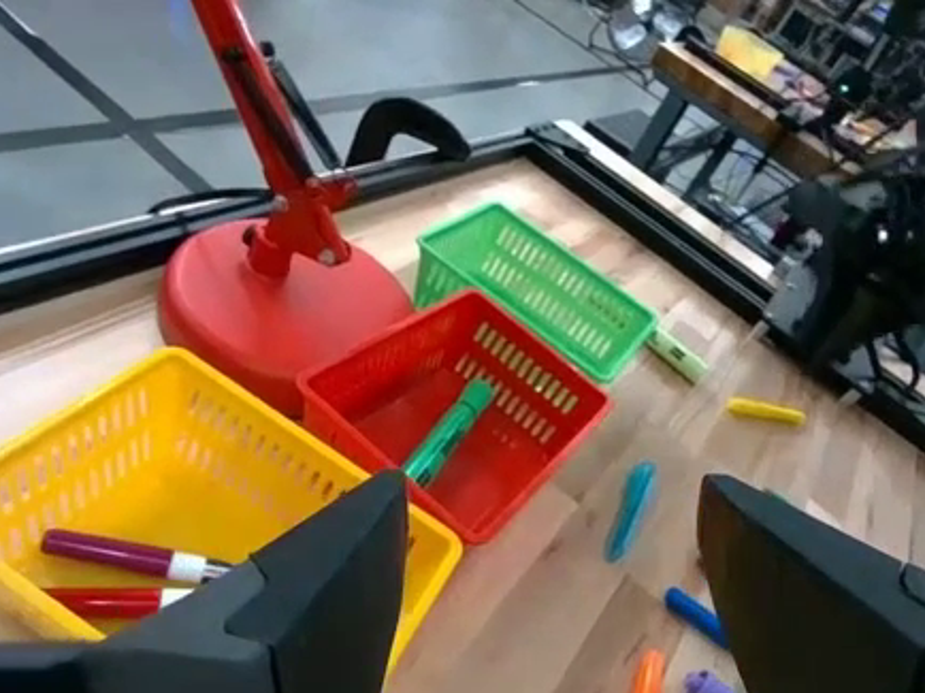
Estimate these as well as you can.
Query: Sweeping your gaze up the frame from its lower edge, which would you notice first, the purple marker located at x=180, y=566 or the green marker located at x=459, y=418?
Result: the purple marker
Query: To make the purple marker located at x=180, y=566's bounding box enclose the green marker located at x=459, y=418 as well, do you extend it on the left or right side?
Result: right
